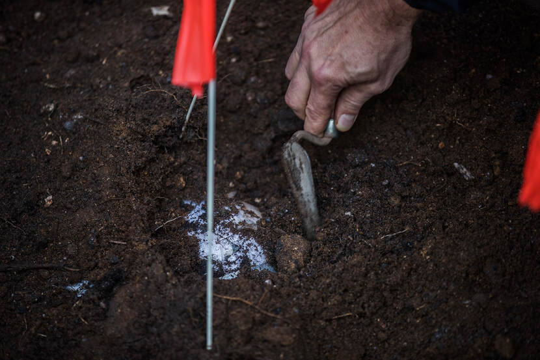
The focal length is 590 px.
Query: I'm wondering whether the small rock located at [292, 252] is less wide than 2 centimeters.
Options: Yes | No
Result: No
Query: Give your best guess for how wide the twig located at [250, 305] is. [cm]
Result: 0.4 centimeters
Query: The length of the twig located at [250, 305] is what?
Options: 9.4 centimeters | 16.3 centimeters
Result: 9.4 centimeters
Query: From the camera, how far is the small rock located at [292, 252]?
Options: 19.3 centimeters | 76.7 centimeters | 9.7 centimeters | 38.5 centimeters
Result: 76.7 centimeters
